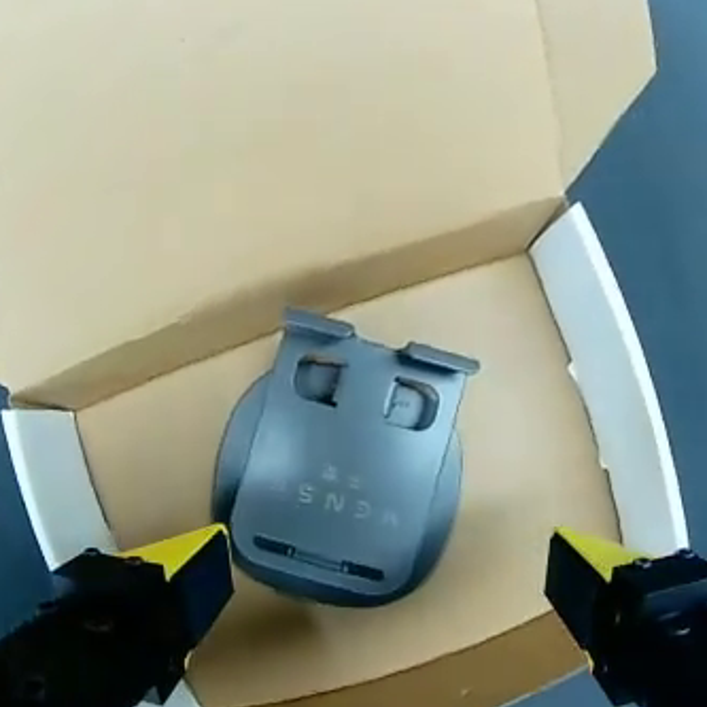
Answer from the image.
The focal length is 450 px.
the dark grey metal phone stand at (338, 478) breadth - 8.0 centimetres
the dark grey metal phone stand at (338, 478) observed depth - 12.5 centimetres
